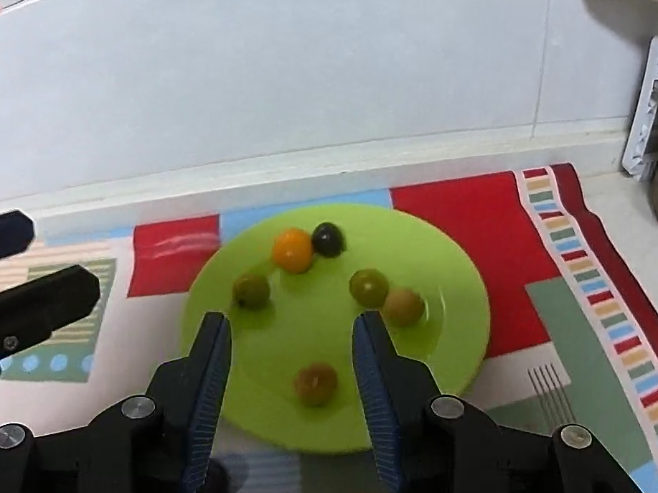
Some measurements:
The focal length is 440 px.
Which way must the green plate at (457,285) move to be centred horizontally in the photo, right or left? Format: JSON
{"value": "left"}

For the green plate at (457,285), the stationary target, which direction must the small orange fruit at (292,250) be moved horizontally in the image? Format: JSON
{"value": "right"}

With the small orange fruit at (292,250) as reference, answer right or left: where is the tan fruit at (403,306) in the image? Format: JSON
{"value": "right"}

